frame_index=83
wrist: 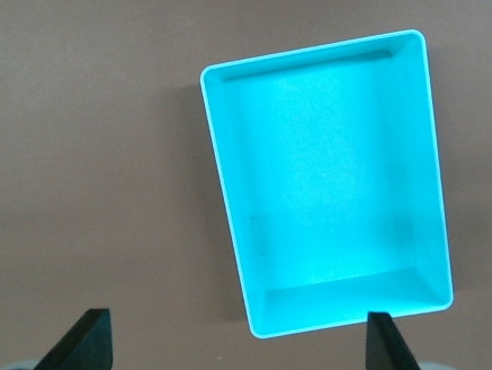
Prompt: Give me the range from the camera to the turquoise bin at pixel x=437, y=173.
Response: Roughly 45.4 cm from the viewpoint.

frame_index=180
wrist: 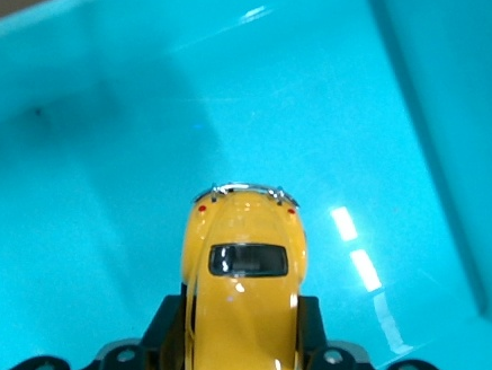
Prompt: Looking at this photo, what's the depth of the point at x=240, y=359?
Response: Around 14.7 cm.

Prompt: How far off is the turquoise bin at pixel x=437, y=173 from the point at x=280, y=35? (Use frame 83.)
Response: Just about 25.5 cm.

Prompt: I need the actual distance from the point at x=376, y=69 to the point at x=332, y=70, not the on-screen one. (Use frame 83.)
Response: Around 5.6 cm, point to point.

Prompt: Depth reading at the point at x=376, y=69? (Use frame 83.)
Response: 54.1 cm.

